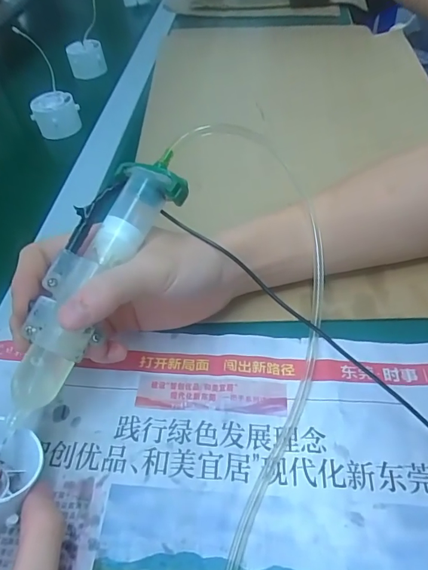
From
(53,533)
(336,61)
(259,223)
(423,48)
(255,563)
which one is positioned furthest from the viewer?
(423,48)

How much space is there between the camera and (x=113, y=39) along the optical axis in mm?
887

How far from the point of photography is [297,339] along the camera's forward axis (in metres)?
0.309

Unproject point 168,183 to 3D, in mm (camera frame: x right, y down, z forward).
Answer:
(-27, -60, 252)

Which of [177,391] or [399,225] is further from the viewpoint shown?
[399,225]

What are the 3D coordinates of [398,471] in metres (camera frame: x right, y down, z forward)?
(0.106, 0.107, 0.246)

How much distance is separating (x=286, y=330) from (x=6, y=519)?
20.4 cm

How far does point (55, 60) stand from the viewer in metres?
0.613

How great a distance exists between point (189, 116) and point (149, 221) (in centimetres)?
64.1

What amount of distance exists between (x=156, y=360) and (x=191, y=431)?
5.8cm

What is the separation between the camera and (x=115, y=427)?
0.272 metres

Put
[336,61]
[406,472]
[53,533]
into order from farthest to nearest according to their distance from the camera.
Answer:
[336,61] → [406,472] → [53,533]

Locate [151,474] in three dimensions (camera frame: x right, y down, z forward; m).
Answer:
(-0.037, 0.112, 0.253)

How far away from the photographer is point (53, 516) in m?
0.207

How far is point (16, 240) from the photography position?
206.8 cm

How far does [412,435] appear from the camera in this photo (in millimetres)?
259

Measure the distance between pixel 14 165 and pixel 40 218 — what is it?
28.8cm

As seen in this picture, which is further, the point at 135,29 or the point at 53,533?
the point at 135,29

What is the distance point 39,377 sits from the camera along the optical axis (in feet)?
0.761

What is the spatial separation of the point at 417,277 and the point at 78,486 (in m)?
0.289

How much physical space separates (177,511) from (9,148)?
1.788 meters

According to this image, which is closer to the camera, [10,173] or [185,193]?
[185,193]

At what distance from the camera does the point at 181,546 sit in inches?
8.94
